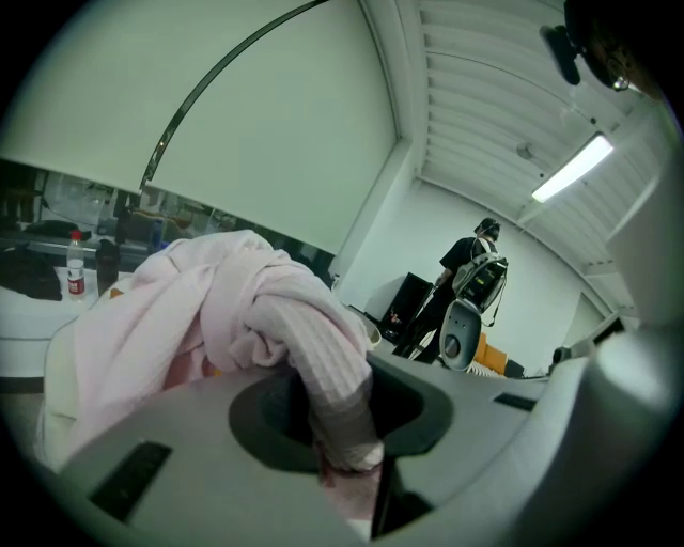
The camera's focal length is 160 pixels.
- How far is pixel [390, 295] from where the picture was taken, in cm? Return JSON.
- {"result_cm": 254.8}
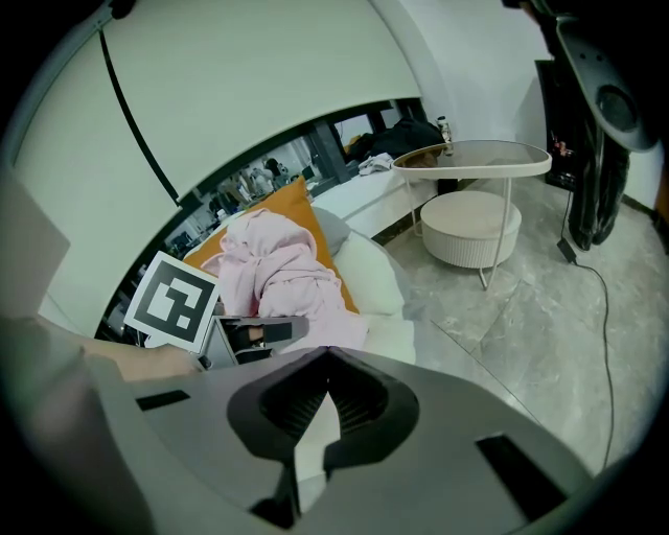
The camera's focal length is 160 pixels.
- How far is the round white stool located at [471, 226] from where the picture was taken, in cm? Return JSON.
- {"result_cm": 45.4}
